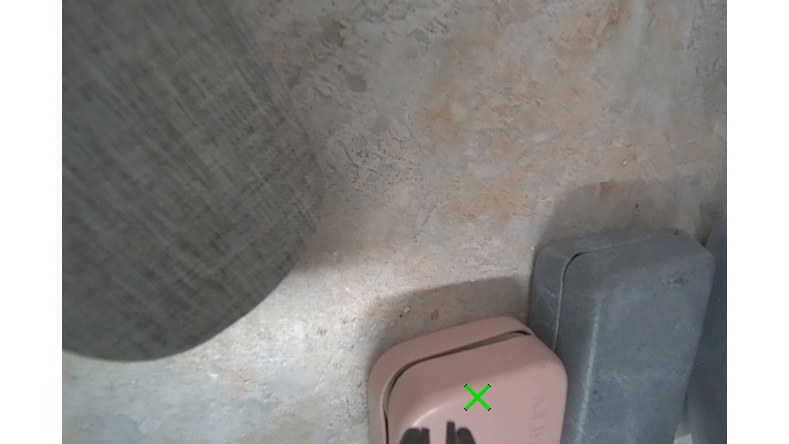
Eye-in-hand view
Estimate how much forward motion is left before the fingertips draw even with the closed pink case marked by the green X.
1.1 inches.
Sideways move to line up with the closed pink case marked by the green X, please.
0.5 inches to the right.
